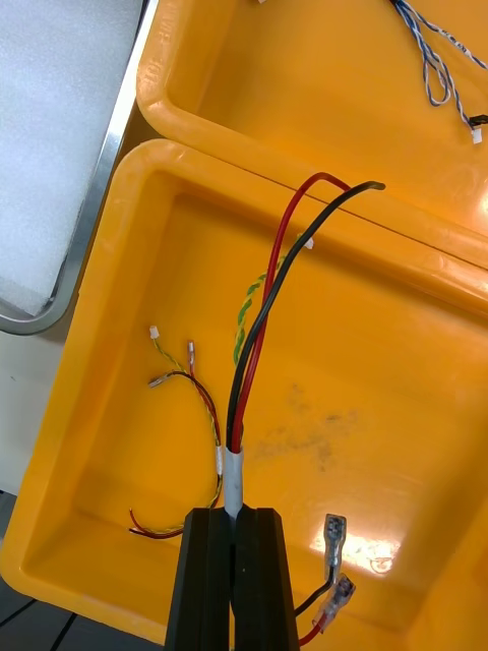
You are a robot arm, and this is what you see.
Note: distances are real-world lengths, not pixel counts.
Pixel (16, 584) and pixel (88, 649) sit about 6.8 inches from each other.
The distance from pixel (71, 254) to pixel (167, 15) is 5.7 inches.
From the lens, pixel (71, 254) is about 10.2 inches away.
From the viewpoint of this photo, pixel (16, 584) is 10.6 inches away.
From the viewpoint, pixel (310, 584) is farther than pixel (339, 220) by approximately 4.9 inches.
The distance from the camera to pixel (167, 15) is 7.5 inches.
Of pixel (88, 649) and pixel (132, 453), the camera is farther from pixel (88, 649).
